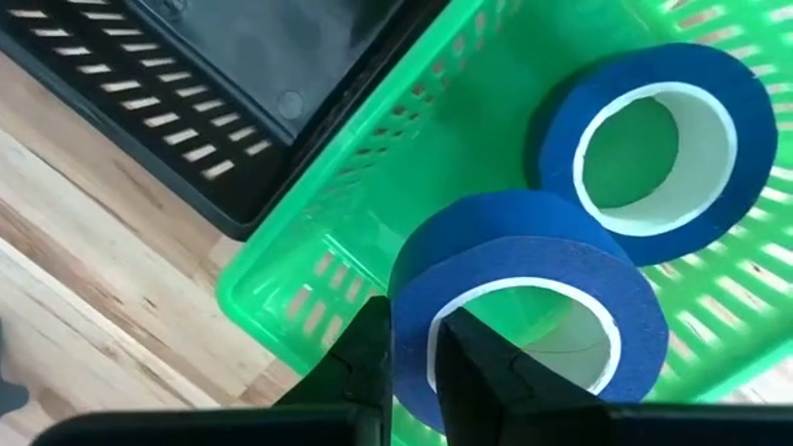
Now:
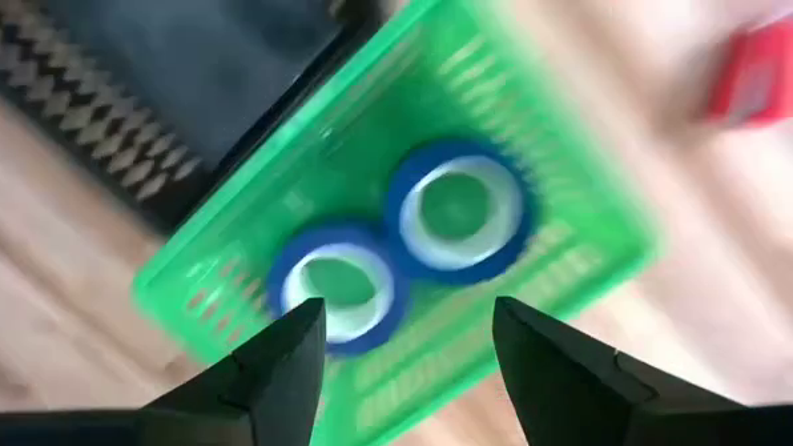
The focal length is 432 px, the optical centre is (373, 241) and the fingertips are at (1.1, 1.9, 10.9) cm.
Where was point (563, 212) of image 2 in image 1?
out of view
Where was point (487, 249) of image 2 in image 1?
[688, 211]
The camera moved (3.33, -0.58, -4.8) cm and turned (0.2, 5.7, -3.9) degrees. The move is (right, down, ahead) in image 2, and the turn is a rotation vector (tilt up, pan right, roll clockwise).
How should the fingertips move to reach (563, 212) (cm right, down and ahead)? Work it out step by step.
Match in image 1: out of view, so can't triangulate
Depth ≈ 16.7 cm
Right of the camera = (x - centre x) * depth / focal length = (563 - 373) * 16.7 / 432 = 7.3 cm
Down from the camera = (y - centre y) * depth / focal length = (212 - 241) * 16.7 / 432 = -1.1 cm
From the fingertips = (right, down, depth) - fingertips = (7.3, -1.1, 16.7) - (1.1, 1.9, 10.9) = (6.2, -3.0, 5.8) cm
Would closing now pinch that exact spot? no
